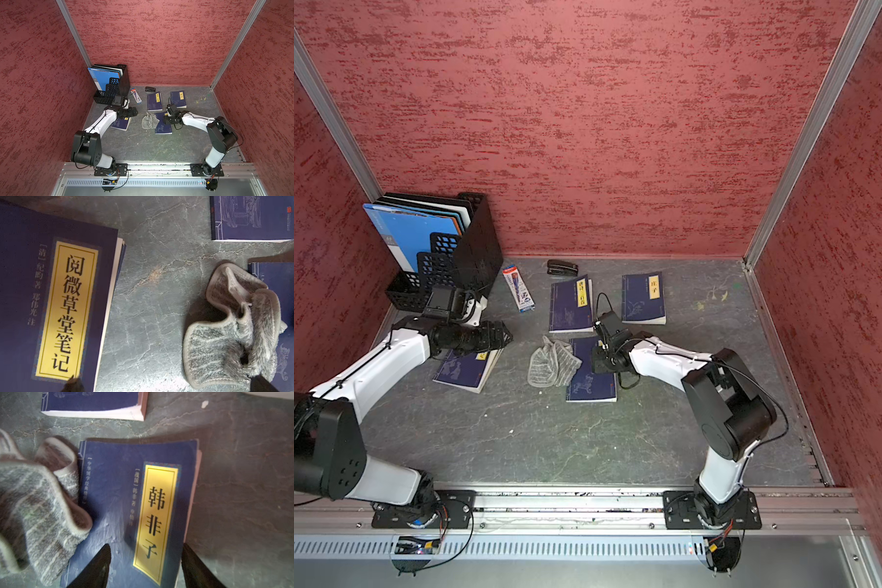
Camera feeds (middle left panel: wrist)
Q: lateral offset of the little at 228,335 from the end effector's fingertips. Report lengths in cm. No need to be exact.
Right 8 centimeters
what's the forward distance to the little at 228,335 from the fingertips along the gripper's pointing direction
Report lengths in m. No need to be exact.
0.12 meters
